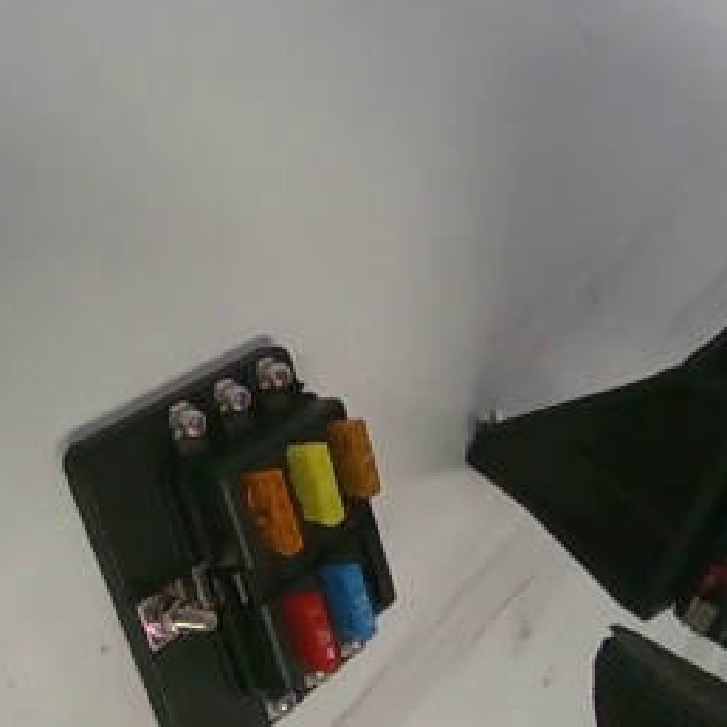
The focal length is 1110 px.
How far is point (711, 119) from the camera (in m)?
0.454
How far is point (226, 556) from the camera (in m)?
0.241
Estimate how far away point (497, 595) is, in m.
0.350
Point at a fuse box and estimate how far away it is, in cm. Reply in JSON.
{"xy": [221, 494], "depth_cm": 23.6}
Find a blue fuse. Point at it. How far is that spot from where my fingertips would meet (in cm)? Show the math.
Where the fingertips would meet: pixel (235, 644), depth ≈ 15.0 cm
Blue fuse: pixel (348, 593), depth ≈ 25.2 cm
Forward = object depth − fingertip depth = 25.2 − 15.0 = 10.2 cm
Right of the fingertips ≈ 2.1 cm
Down from the fingertips ≈ 0.1 cm
Distance = √(forward² + right² + down²) = √(10.2² + 2.1² + 0.1²) = 10.4 cm
